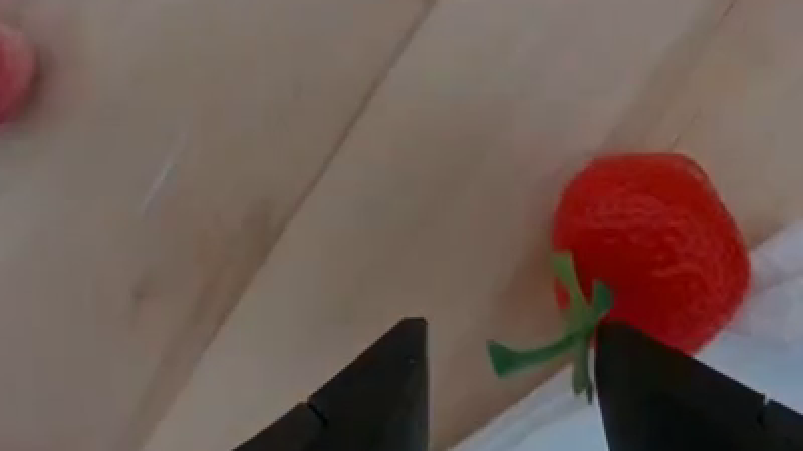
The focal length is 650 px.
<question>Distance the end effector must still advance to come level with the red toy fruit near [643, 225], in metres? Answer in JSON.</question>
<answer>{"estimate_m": 0.014}</answer>
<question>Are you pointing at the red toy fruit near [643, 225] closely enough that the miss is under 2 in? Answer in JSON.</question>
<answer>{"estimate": true}</answer>
